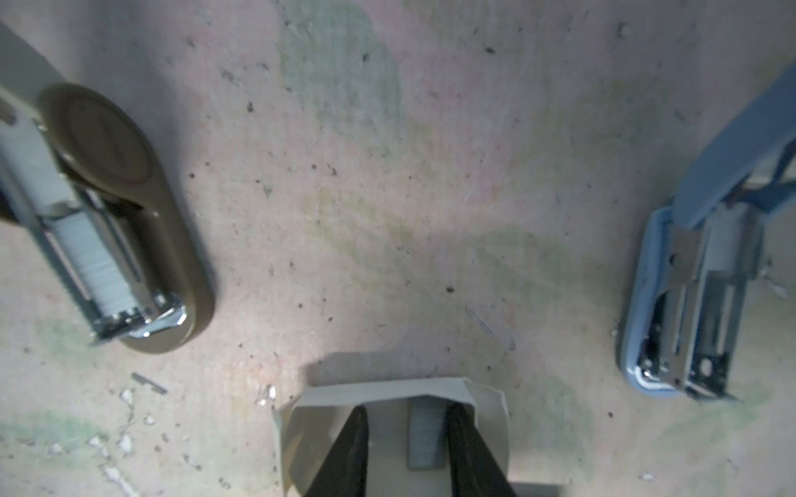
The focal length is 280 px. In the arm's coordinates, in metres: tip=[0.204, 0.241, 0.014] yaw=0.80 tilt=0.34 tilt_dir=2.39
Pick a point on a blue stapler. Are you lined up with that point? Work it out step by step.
Blue stapler: at (700, 257)
Going straight down, the gripper lands at: (401, 420)
Error right in the image ≈ 0.084 m
Error up in the image ≈ 0.053 m
Image right, in the arm's axes = (cos(yaw), sin(yaw)) = (cos(0.80), sin(0.80)) = (0.697, 0.717)
Image up, in the arm's axes = (-sin(yaw), cos(yaw)) = (-0.717, 0.697)
Move = error right · image right + error up · image up = 0.084 · (0.697, 0.717) + 0.053 · (-0.717, 0.697) = (0.021, 0.097) m
New position = tip + move = (0.204, 0.241) + (0.021, 0.097) = (0.225, 0.338) m
Length of the move = √(0.021² + 0.097²) = 0.099 m
Lined up (within 0.02 m)? 0.099 ≥ 0.02, so no
